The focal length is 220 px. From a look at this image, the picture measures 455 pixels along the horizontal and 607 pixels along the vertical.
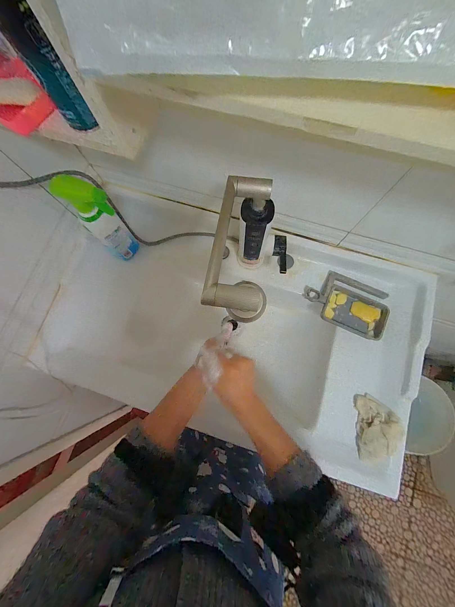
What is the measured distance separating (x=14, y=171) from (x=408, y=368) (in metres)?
0.847

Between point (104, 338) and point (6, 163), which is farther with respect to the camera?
point (104, 338)

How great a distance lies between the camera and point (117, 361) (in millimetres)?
576

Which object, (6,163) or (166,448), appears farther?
(6,163)

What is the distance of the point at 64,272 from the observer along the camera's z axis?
0.532 m

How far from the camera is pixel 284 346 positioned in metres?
0.603

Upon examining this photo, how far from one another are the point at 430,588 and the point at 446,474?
50.2cm

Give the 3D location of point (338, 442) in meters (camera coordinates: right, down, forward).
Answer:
(0.230, 0.288, 0.466)

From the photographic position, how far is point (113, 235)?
0.470m

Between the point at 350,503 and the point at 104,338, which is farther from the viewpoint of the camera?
the point at 350,503

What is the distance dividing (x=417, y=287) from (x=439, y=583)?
1.584 metres

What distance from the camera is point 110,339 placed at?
0.570 m

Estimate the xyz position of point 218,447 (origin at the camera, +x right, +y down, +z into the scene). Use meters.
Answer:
(-0.014, 0.241, 0.375)

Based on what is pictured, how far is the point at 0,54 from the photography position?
0.964ft

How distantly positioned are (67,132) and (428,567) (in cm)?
206.1

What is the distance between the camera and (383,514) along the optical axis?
1137 mm

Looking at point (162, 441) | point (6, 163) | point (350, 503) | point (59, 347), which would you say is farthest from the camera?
point (350, 503)

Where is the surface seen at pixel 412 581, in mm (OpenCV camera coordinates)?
(879, 1317, 1063)

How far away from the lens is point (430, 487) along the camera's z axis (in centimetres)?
117.1

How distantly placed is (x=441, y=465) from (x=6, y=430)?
1843mm

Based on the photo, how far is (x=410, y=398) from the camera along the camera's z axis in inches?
18.13

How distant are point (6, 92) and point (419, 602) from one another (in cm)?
219.4

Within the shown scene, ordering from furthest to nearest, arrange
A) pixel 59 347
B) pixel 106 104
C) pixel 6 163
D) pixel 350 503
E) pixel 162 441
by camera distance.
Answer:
pixel 350 503 → pixel 59 347 → pixel 6 163 → pixel 162 441 → pixel 106 104
